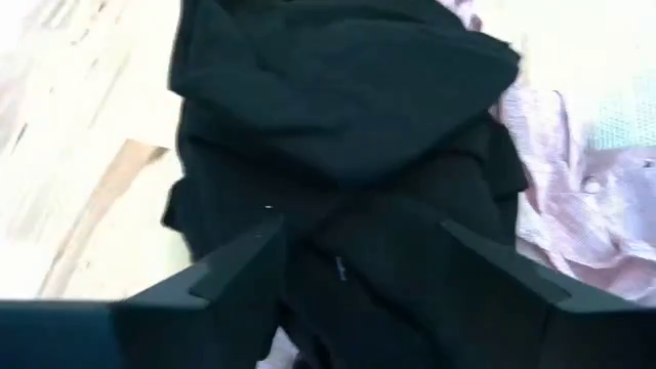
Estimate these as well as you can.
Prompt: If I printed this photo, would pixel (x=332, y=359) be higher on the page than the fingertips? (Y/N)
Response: N

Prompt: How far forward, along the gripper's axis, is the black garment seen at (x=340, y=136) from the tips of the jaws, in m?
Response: Approximately 0.025 metres

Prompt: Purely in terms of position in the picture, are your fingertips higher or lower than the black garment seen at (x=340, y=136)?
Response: Lower

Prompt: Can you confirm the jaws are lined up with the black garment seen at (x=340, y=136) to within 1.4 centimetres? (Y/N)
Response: N

